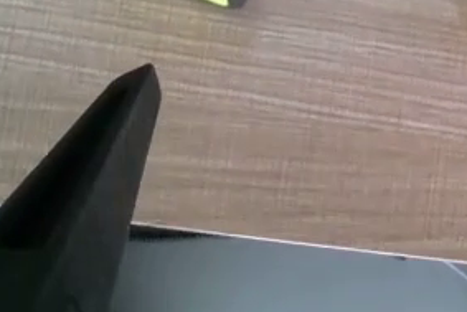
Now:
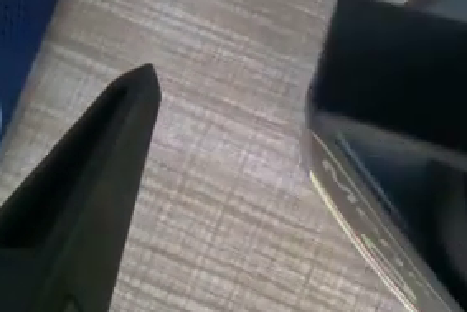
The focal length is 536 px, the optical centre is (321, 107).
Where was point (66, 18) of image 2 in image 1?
out of view
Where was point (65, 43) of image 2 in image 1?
out of view
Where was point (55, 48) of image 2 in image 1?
out of view
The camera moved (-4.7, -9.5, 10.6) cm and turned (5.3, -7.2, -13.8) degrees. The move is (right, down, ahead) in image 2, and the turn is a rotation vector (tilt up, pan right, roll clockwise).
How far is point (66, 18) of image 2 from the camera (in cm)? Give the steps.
Match in image 1: out of view, so can't triangulate
Estimated depth ≈ 16.9 cm
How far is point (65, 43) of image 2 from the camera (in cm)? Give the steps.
Match in image 1: out of view, so can't triangulate
Estimated depth ≈ 16.8 cm
